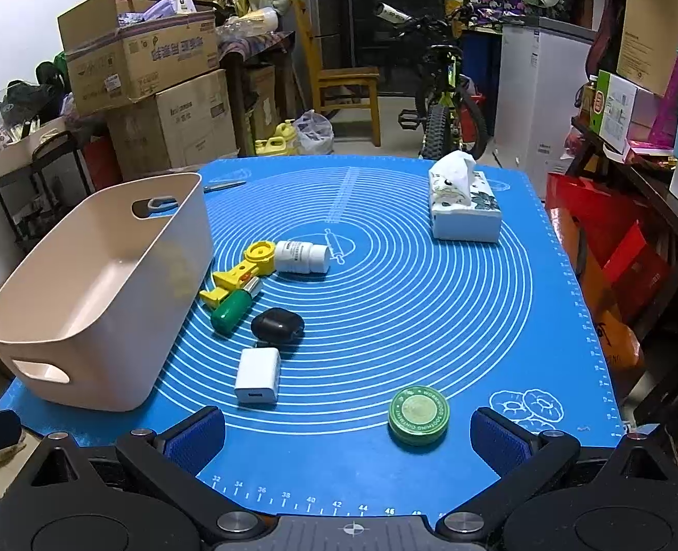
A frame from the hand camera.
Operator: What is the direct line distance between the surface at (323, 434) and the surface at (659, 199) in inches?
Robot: 33.9
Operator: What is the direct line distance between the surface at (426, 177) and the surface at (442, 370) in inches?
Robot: 17.0
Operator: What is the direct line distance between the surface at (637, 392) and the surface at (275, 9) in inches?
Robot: 83.7
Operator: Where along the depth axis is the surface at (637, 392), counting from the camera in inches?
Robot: 28.9
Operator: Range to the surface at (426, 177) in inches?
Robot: 26.6
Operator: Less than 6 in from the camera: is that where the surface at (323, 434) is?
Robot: No
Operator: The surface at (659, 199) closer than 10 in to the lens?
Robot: No
